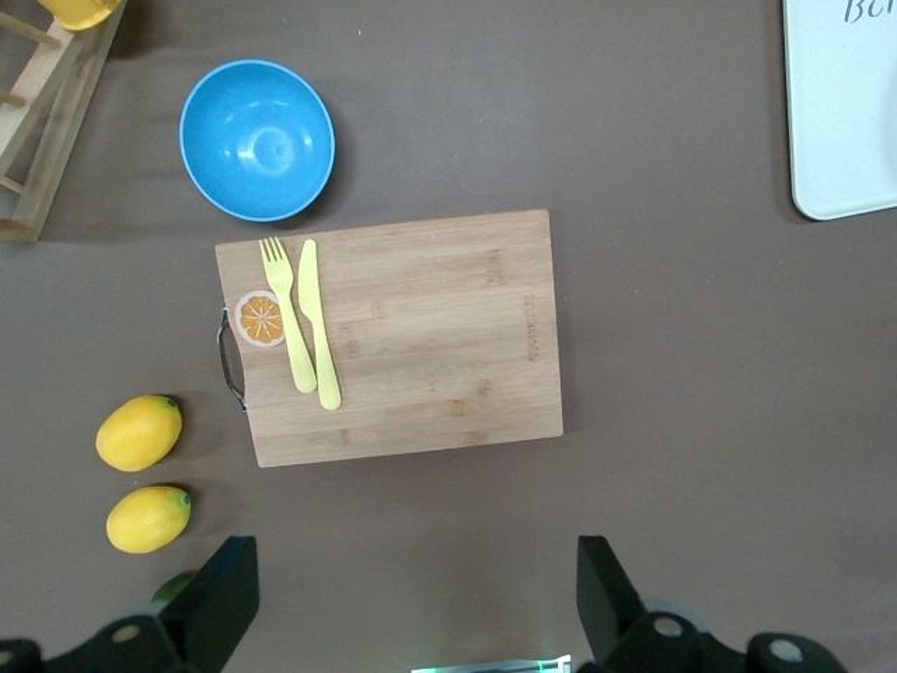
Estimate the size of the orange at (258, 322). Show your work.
Real size ≈ 5.6 cm
Edges: (256, 290), (261, 346)
Apparent size = √((261 - 256)² + (346 - 290)²) = 56 px
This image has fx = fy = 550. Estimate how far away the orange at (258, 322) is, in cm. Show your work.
Distance from the camera = focal length × real size / apparent size = 550 × 5.6 / 56 = 55.0 cm
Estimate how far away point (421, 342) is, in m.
0.552
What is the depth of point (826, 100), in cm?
52.5
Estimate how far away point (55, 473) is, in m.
0.584
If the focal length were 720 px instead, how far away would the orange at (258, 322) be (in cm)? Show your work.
Distance from the camera = focal length × real size / apparent size = 720 × 5.6 / 56 = 72.0 cm
